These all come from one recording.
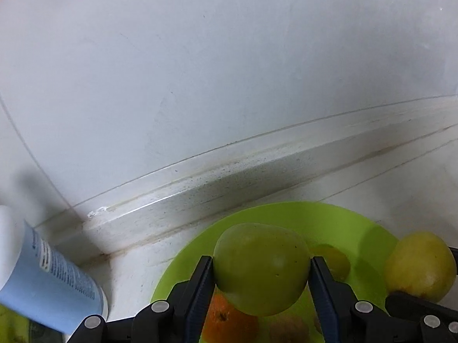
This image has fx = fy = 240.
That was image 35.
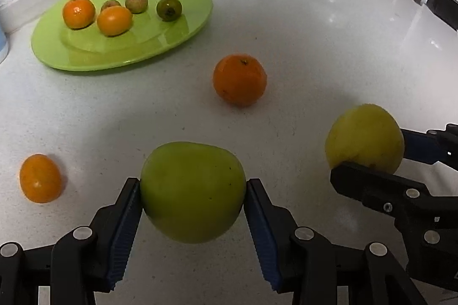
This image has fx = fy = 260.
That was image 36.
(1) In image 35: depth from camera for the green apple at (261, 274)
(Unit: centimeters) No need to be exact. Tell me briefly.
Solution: In camera coordinates, the green apple at (261, 274) has a depth of 10 cm.
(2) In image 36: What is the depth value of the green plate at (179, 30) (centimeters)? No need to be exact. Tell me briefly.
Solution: From the lens, the green plate at (179, 30) is about 26 cm away.
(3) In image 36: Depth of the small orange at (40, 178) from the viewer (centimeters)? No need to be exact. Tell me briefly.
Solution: Looking through the camera, the small orange at (40, 178) is about 15 cm away.
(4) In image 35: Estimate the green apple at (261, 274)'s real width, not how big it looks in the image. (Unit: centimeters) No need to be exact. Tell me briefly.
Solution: The real-world width of the green apple at (261, 274) is close to 4 cm.
